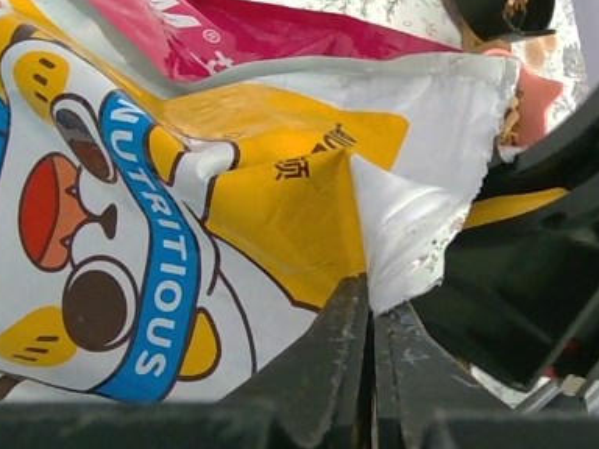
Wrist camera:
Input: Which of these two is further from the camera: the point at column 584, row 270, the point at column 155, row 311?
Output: the point at column 584, row 270
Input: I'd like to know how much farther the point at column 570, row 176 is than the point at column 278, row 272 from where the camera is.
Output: approximately 83mm
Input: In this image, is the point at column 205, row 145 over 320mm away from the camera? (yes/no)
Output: no
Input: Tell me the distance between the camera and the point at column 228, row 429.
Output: approximately 35mm
